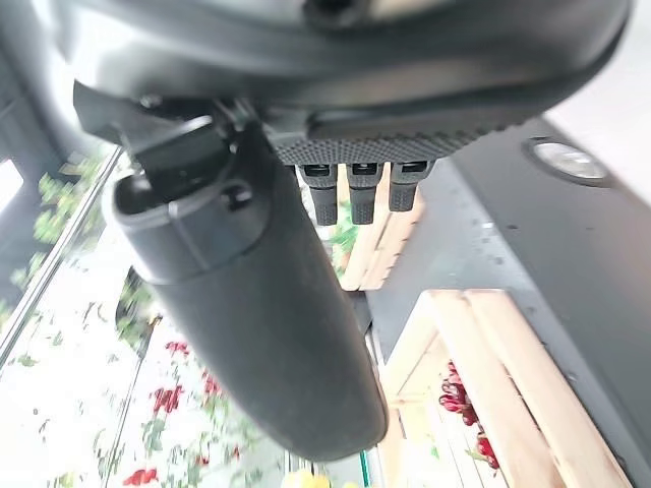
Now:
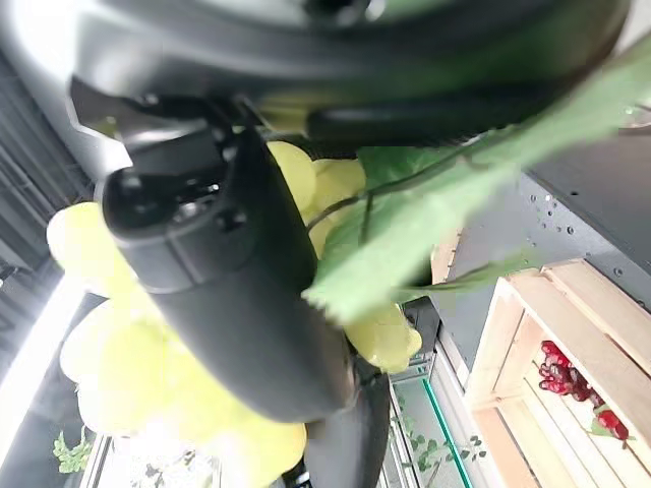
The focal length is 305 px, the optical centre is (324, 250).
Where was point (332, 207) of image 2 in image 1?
moved
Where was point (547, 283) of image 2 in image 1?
[465, 307]
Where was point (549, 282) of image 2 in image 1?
[467, 306]
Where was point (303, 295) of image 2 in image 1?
moved
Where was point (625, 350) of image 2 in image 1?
[517, 386]
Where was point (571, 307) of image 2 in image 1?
[480, 335]
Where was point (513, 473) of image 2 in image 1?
[397, 473]
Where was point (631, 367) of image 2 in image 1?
[518, 404]
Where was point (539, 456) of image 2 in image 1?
[424, 461]
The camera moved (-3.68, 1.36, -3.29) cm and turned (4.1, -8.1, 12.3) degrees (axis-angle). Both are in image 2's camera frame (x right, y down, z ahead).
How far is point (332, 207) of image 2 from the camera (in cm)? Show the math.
Same point in image 1: it moved, so can't triangulate
Estimated depth ≈ 8.7 cm
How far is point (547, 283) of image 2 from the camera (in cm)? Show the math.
Same point in image 1: (465, 307)
Lens distortion: small
Without the rotation = (465, 307) rotated by (-4.1, 8.1, -12.3) degrees = (536, 296)
Disparity in y = 296 − 283 = 13 px
Pixels from centre = 296 − 250 = 46 px
Depth = (focal length × move down − pixels from centre × move ahead) ÷ disparity = (305 × 1.36 − 46 × (-3.29)) ÷ 13 = (414.8 − (-151.34)) ÷ 13 = 566.14 ÷ 13 = 43.5 cm
